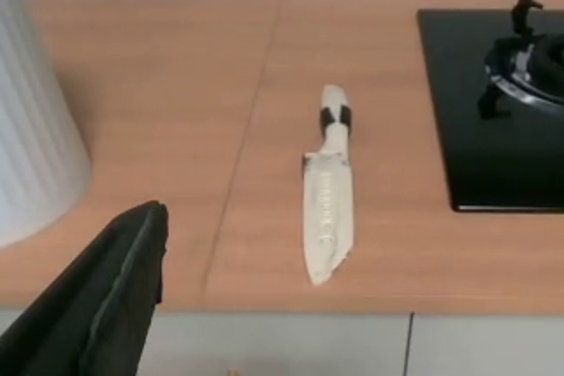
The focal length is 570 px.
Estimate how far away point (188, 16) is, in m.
0.78
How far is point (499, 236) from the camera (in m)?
0.45
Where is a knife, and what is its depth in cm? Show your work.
Location: (325, 167)
Edges: (303, 185), (352, 185)
Apparent size = 352 − 303 = 49 px
True size ≈ 4.1 cm
Distance = focal length × true size / apparent size = 570 × 4.1 / 49 = 47.7 cm
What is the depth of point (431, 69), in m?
0.66
